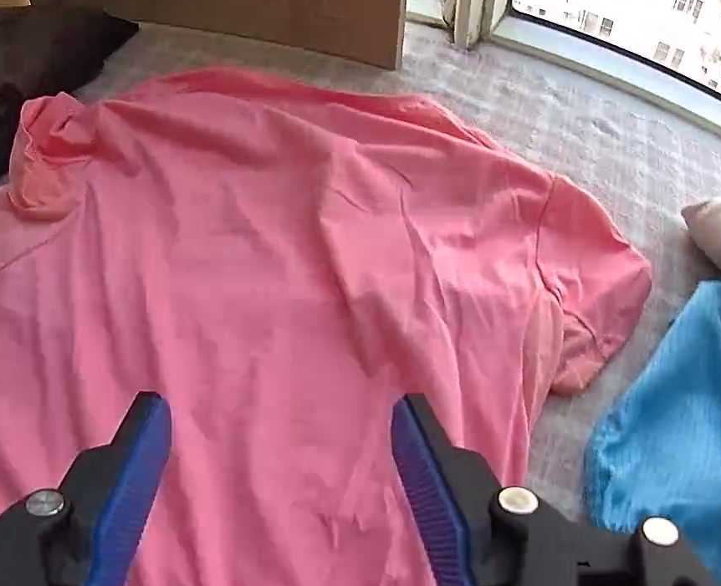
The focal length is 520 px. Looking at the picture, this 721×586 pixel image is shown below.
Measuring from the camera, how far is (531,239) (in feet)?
1.17

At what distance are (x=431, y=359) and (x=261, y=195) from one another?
0.570ft

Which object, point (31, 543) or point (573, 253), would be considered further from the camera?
point (573, 253)

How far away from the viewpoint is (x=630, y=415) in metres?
0.28

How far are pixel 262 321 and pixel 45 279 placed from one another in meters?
0.17

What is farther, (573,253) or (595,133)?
(595,133)

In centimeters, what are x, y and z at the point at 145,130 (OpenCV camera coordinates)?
(-18.1, -13.9, 39.7)

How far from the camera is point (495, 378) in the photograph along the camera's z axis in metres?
0.29

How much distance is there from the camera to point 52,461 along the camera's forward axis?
0.867 feet

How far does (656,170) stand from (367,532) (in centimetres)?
38.8

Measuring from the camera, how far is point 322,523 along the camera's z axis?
0.26 m

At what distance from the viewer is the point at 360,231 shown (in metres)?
0.36

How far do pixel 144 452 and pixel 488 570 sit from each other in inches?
2.67

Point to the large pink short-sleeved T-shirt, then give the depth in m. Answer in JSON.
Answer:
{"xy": [269, 322], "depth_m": 0.323}

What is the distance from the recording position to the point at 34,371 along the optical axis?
294 millimetres

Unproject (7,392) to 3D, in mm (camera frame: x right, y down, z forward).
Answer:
(-234, 71, 284)

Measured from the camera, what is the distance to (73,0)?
0.51m
